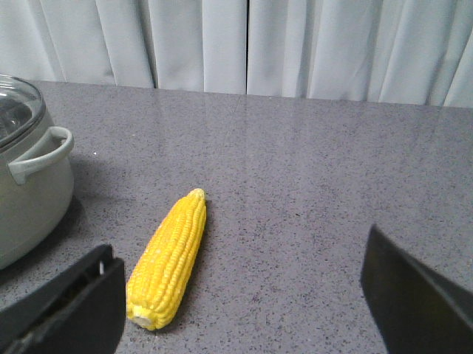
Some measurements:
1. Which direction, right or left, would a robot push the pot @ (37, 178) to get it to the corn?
right
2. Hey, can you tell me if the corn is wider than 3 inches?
nope
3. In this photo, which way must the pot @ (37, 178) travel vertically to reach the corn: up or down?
down
